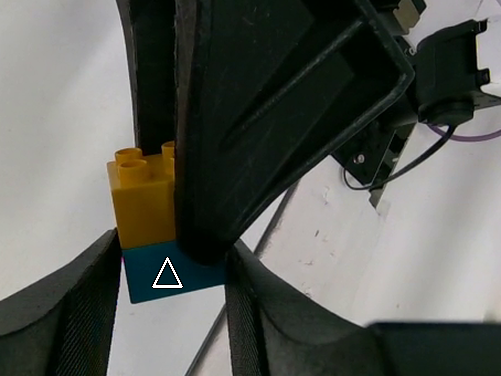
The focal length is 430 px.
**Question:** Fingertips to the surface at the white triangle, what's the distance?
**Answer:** About 2.0 cm.

